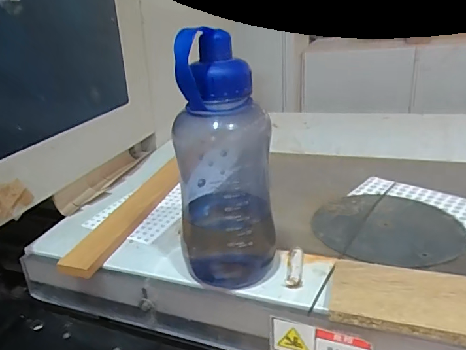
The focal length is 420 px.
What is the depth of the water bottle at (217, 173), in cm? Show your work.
Endpoints: (218, 29), (227, 288)
Actual span: about 28.6 cm
Apparent span = sqrt((227 - 218)^2 + (288 - 29)^2) = 259 px
Depth = focal length * actual span / apparent span = 420 * 28.6 / 259 = 46.4 cm
